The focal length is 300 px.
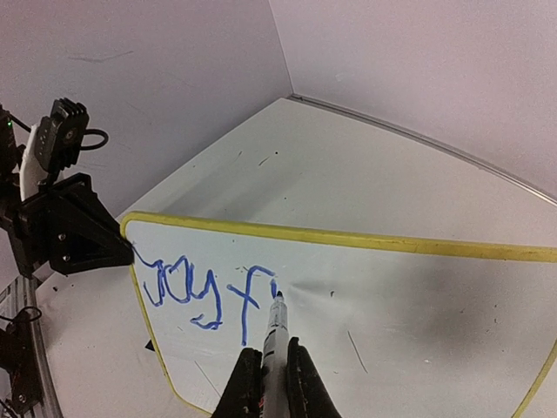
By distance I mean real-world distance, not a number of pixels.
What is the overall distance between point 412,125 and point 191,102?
0.437 m

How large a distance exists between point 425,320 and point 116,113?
1.820ft

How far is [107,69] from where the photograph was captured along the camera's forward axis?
1.425ft

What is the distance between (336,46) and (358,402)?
57.7 cm

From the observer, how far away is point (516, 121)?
33.3cm

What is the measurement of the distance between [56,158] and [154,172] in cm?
40.9

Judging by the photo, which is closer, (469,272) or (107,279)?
(469,272)

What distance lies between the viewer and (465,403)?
0.133 meters

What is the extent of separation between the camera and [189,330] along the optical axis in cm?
21.4

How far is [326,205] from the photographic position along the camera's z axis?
43.1 centimetres

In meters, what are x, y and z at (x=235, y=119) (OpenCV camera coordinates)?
(-0.081, -0.204, 0.656)

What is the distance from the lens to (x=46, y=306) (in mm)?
427

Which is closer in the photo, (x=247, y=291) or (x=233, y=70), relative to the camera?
(x=247, y=291)

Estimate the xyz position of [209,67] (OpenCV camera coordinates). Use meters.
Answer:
(-0.126, -0.291, 0.558)

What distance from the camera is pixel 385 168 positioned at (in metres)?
0.451

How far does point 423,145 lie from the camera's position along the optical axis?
1.514 feet

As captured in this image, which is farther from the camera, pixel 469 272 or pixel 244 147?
pixel 244 147
